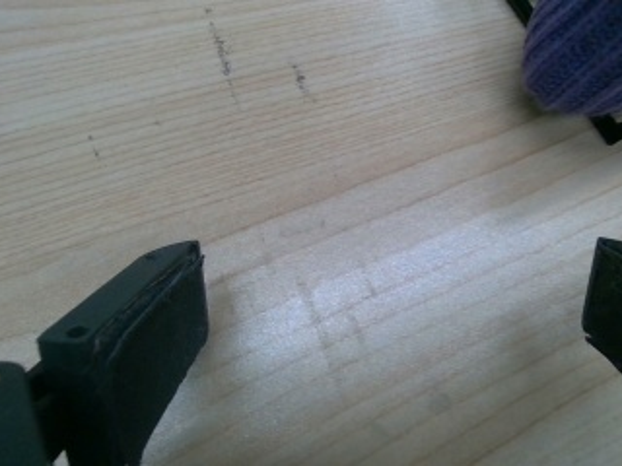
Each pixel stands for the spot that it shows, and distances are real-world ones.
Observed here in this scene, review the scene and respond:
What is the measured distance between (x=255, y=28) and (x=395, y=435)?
0.432 ft

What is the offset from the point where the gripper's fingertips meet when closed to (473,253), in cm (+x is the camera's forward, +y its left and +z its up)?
(0.4, -2.6, 0.2)

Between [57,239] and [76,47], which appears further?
[76,47]

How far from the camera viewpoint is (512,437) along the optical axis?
10.0cm

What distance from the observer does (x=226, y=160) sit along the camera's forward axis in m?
0.13

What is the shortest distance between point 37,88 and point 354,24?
0.335 ft

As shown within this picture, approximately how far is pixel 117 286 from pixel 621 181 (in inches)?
5.47

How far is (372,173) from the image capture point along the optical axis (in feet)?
0.41

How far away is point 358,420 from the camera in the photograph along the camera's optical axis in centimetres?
10.3

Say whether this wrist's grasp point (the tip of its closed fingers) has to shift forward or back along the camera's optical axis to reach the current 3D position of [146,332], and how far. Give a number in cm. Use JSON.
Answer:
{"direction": "back", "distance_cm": 4.2}

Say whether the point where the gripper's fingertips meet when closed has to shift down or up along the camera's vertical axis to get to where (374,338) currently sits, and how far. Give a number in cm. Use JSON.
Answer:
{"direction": "down", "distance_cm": 2.0}

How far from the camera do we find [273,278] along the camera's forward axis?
0.12 meters

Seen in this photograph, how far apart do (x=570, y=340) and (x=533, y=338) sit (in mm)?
10

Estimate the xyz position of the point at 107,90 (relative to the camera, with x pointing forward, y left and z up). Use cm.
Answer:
(13.6, 6.2, 4.4)

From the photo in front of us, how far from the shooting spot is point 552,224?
0.12m

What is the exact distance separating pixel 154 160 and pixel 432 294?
0.09 meters

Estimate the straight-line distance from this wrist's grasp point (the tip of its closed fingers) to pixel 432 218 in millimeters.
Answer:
21

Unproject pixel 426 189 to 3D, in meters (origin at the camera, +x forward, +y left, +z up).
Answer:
(0.123, -0.034, 0.013)

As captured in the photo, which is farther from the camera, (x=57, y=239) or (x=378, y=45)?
(x=378, y=45)

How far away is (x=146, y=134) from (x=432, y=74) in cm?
9.2

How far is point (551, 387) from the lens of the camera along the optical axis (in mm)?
103

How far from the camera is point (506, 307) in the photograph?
110mm

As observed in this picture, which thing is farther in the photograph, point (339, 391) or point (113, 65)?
point (113, 65)

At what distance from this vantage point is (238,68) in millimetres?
138

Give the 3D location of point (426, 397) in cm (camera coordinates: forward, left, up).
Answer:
(10.4, -2.9, -4.1)
